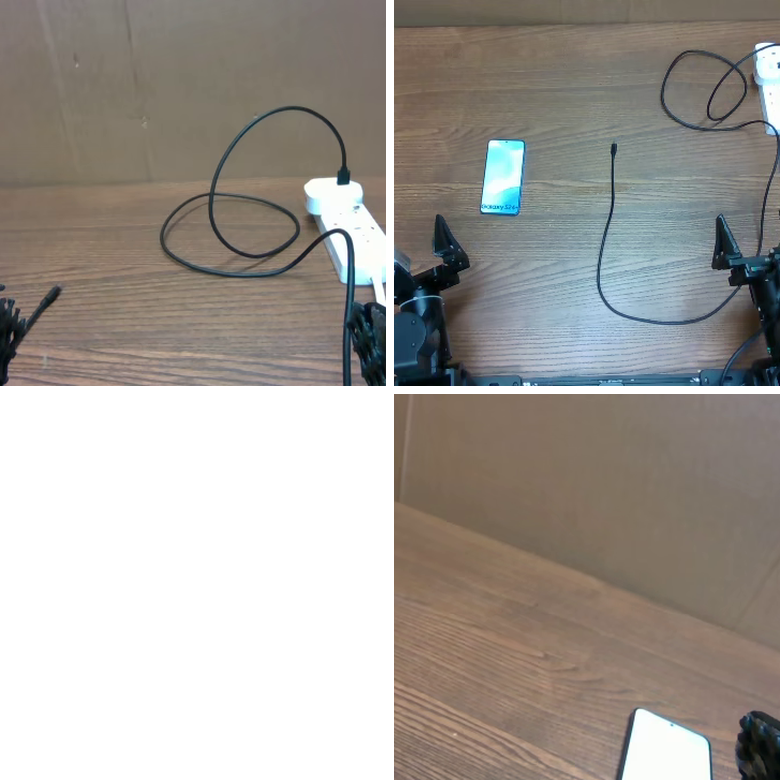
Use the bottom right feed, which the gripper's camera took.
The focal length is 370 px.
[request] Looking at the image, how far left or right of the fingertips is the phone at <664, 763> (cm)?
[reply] Right by 10.5 cm.
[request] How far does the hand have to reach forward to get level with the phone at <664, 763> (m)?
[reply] 0.147 m.
